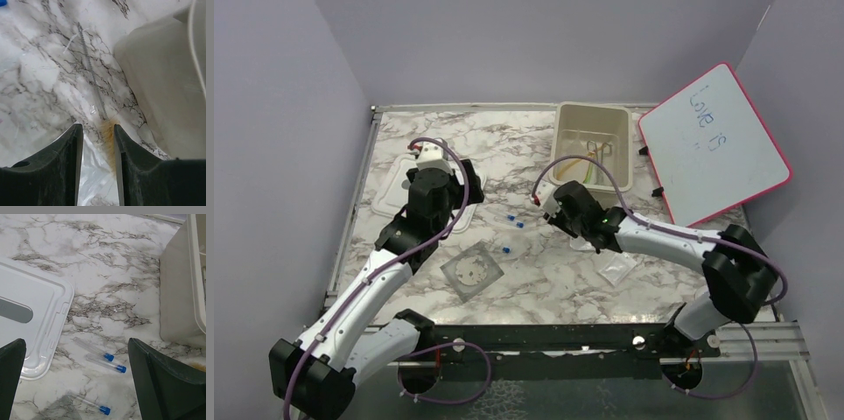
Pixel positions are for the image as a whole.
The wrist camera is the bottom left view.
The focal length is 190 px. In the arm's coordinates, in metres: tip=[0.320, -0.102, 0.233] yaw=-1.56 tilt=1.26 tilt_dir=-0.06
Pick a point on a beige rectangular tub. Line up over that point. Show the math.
Beige rectangular tub: pixel (177, 296)
Spot straight below the gripper: (53, 371)
Gap right in the image ≈ 0.230 m
Gap up in the image ≈ 0.143 m
Image right, in the arm's axes = (cos(yaw), sin(yaw)) = (cos(-1.56), sin(-1.56)) = (0.011, -1.000)
Image up, in the arm's axes = (-sin(yaw), cos(yaw)) = (1.000, 0.011)
Move = gap right × image right + gap up × image up = 0.230 × (0.011, -1.000) + 0.143 × (1.000, 0.011) = (0.146, -0.228) m
Goal = tip + move = (0.320, -0.102) + (0.146, -0.228) = (0.466, -0.330) m
Length of the move = √(0.146² + (-0.228)²) = 0.271 m
Lined up already (within 0.02 m)? 0.271 ≥ 0.02, so no
